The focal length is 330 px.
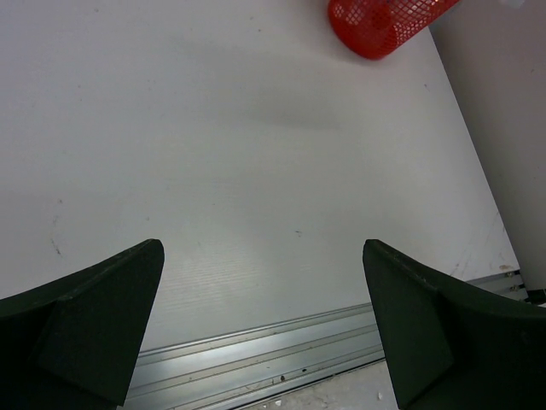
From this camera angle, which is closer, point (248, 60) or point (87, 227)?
point (87, 227)

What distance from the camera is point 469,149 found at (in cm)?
75.7

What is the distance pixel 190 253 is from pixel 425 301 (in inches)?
13.58

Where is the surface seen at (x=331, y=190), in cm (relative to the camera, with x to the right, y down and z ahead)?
(8.9, -3.0, 53.1)

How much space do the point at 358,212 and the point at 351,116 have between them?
0.187 metres

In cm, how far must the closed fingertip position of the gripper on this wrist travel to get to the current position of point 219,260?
27.7

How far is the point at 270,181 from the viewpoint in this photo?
1.594 ft

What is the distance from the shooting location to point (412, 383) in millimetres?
98

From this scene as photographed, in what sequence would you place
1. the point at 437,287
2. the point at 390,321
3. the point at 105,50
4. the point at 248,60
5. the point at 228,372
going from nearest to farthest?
1. the point at 437,287
2. the point at 390,321
3. the point at 228,372
4. the point at 105,50
5. the point at 248,60

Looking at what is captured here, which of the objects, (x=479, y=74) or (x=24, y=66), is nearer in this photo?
(x=24, y=66)

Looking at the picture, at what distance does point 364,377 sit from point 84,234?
15.49 inches

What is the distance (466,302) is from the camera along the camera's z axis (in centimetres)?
7.6

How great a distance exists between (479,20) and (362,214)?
66.7 centimetres

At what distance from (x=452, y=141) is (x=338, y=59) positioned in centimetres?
31.8

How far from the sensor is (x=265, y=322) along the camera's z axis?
417mm

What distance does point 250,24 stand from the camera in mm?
571

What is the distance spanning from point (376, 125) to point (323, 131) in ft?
0.436

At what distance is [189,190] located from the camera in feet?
1.400

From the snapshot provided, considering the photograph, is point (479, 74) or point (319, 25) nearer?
point (319, 25)

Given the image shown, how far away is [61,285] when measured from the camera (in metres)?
0.092

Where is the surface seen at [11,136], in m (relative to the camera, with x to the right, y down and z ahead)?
(-0.286, -0.079, 0.356)

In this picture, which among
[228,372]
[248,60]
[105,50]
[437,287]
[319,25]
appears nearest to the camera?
[437,287]

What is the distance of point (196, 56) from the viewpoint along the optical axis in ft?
1.637

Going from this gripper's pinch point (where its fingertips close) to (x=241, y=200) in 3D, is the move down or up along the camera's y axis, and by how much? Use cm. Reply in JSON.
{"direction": "up", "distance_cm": 2.9}

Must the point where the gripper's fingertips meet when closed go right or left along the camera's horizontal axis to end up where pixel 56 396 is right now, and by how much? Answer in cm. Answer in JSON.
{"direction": "left", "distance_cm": 4.7}

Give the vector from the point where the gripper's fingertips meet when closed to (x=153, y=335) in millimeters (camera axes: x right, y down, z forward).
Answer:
(-126, 119, 207)

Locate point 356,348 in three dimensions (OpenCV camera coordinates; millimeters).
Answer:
(113, 193, 462)
